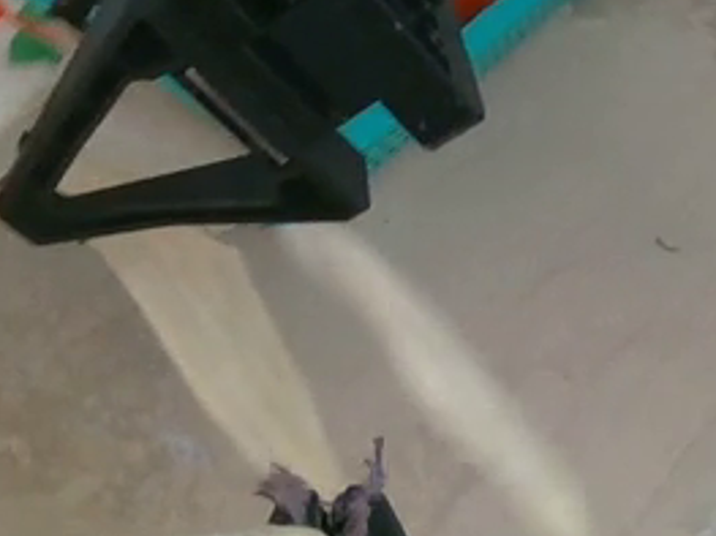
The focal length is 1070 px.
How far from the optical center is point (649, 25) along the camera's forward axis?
586 mm

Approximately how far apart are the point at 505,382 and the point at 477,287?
0.047m

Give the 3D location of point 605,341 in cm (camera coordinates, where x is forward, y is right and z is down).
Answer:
(46.8, 10.7, 3.1)

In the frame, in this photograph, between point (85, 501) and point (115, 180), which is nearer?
point (115, 180)

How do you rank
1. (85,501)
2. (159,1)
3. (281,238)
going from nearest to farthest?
(159,1), (85,501), (281,238)

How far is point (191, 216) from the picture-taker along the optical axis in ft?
0.725

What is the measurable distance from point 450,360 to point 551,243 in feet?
0.265

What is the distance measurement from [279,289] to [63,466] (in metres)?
0.117

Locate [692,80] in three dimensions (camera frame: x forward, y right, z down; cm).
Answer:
(56.5, 17.8, -10.0)

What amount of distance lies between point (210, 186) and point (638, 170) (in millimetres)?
351

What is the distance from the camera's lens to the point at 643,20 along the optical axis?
587 millimetres

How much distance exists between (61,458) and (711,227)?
31.2 centimetres

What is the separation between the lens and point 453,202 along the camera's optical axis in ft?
1.651

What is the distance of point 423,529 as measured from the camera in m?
0.414

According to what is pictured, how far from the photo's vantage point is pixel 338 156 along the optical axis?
21.2 centimetres

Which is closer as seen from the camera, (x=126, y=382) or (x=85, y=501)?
(x=85, y=501)

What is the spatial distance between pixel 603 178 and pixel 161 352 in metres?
0.229

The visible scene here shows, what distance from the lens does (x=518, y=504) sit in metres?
0.423

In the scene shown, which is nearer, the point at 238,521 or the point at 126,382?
the point at 238,521

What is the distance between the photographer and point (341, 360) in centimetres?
45.1

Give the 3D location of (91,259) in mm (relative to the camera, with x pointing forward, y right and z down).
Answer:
(467, -118, -4)

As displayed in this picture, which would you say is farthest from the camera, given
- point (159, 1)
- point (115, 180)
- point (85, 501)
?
point (85, 501)

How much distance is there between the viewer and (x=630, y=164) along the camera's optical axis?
527 mm
